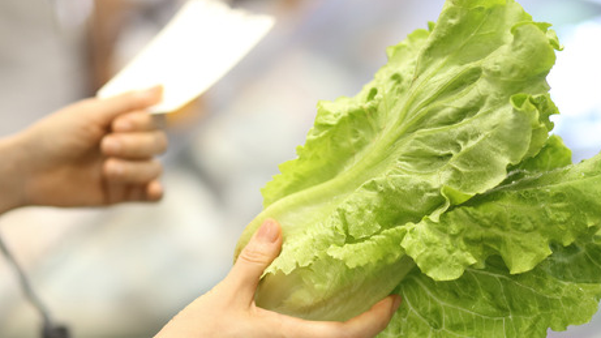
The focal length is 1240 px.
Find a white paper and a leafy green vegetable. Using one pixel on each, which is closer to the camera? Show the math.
White paper: pixel (190, 52), depth ≈ 100.3 cm
Leafy green vegetable: pixel (453, 197), depth ≈ 74.7 cm
Comparison: 74.7 < 100.3
Closer: leafy green vegetable
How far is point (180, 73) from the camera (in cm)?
100.7
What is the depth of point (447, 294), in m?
0.789
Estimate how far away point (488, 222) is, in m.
0.756
